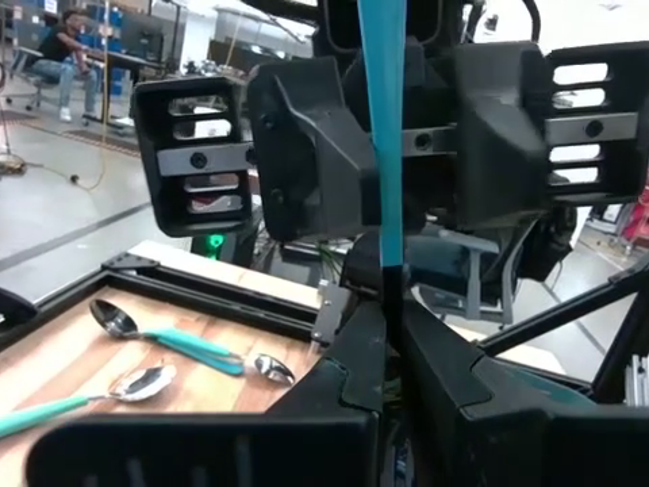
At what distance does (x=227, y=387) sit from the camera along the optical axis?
0.49 meters

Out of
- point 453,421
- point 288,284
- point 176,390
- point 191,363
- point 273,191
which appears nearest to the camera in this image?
point 453,421

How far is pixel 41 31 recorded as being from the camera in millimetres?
4613

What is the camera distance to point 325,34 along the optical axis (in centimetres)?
18.4

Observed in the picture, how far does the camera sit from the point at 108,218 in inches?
124.67

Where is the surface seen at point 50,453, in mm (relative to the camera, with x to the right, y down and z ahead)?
(-22, 17, 36)

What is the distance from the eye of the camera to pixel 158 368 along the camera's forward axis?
478 mm

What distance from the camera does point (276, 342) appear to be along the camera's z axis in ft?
1.97

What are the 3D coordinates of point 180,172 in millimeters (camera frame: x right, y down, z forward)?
(-53, -26, 165)

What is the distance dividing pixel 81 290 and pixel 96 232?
2.59 meters

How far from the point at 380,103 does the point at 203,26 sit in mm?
5409

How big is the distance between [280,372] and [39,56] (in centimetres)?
546.0

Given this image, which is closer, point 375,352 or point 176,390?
point 375,352

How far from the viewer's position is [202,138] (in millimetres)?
170

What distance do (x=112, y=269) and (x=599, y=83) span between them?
0.64m

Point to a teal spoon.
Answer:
[379, 135]

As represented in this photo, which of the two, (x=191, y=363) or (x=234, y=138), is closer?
(x=234, y=138)

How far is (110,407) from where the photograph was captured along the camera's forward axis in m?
0.43
